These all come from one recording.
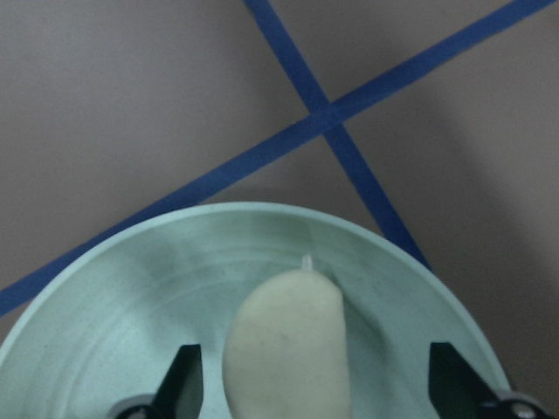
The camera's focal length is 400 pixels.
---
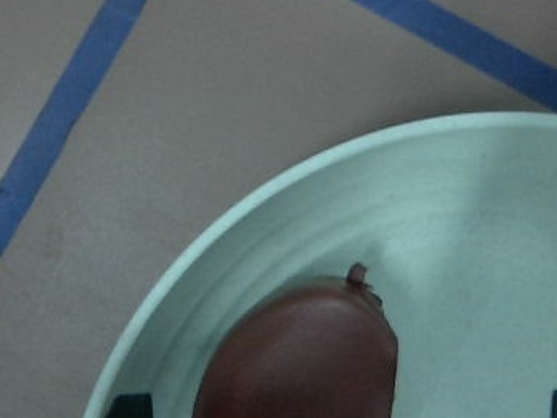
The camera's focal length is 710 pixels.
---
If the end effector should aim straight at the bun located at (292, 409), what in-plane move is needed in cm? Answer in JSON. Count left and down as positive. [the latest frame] {"left_cm": 1.2, "down_cm": -0.9}
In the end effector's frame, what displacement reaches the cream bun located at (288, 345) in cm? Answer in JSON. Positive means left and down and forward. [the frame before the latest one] {"left_cm": 1.0, "down_cm": -1.7, "forward_cm": -2.7}
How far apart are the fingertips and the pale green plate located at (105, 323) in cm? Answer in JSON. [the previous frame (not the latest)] {"estimate_cm": 8.5}
